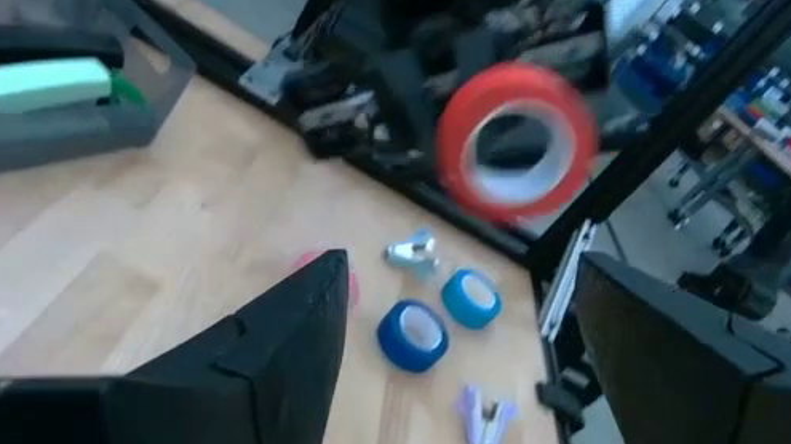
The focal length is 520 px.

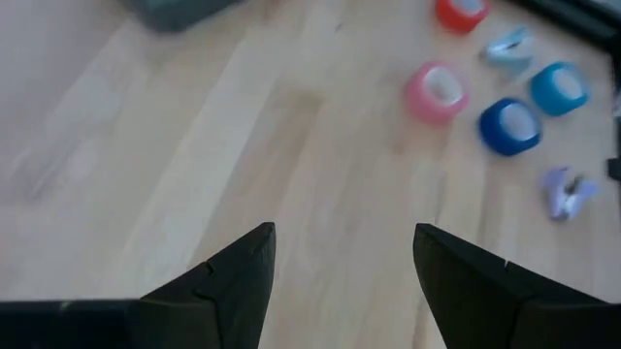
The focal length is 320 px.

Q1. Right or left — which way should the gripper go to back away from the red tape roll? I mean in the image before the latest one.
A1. Left.

